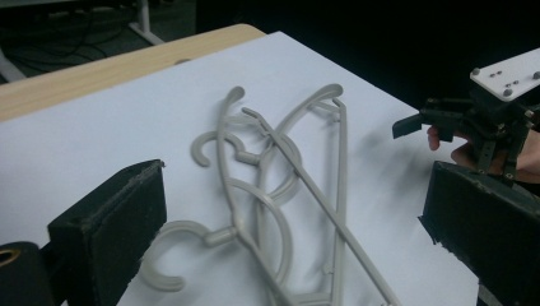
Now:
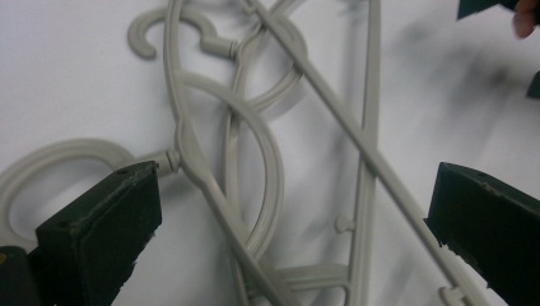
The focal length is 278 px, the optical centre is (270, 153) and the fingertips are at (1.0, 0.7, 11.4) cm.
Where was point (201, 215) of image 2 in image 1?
[245, 266]
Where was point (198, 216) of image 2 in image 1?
[243, 266]
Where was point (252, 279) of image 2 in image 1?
[280, 300]
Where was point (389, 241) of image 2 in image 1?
[354, 281]
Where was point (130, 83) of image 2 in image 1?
[196, 183]
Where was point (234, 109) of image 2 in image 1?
[259, 199]
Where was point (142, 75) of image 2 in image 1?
[202, 177]
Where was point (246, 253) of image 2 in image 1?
[275, 282]
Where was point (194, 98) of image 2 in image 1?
[234, 191]
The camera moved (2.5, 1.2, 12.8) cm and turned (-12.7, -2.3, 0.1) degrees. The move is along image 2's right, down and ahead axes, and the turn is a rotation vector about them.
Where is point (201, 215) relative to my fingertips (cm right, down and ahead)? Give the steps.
Match in image 1: (245, 266)
Lens distortion: small
With the camera's turn undone = (245, 266) rotated by (12.7, 2.3, -0.1) degrees = (258, 199)
Disparity in x = 258 − 201 = 57 px
Pixels from centre = 258 − 270 = -12 px
Depth = (focal length × move right − pixels from centre × move ahead) ÷ disparity = (278 × 2.5 − (-12) × 12.8) ÷ 57 = (695 − (-153.6)) ÷ 57 = 848.6 ÷ 57 = 14.9 cm
Right of the camera = (x − centre x) × depth ÷ focal length = (201 − 270) × 14.9 ÷ 278 = -3.7 cm
Down from the camera = (y − centre y) × depth ÷ focal length = (215 − 153) × 14.9 ÷ 278 = 3.3 cm
From the fingertips = (right, down, depth) − fingertips = (-3.7, 3.3, 14.9) − (1.0, 0.7, 11.4) = (-4.7, 2.6, 3.5) cm
If I closed now, would that point be between the fingertips? no
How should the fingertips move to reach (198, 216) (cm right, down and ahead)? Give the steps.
Match in image 1: (243, 266)
Lens distortion: small
With the camera's turn undone = (243, 266) rotated by (12.7, 2.3, -0.1) degrees = (256, 199)
Disparity in x = 256 − 198 = 58 px
Pixels from centre = 256 − 270 = -14 px
Depth = (focal length × move right − pixels from centre × move ahead) ÷ disparity = (278 × 2.5 − (-14) × 12.8) ÷ 58 = (695 − (-179.2)) ÷ 58 = 874.2 ÷ 58 = 15.1 cm
Right of the camera = (x − centre x) × depth ÷ focal length = (198 − 270) × 15.1 ÷ 278 = -3.9 cm
Down from the camera = (y − centre y) × depth ÷ focal length = (216 − 153) × 15.1 ÷ 278 = 3.4 cm
From the fingertips = (right, down, depth) − fingertips = (-3.9, 3.4, 15.1) − (1.0, 0.7, 11.4) = (-4.9, 2.7, 3.7) cm
If I closed now, would that point be between the fingertips? no
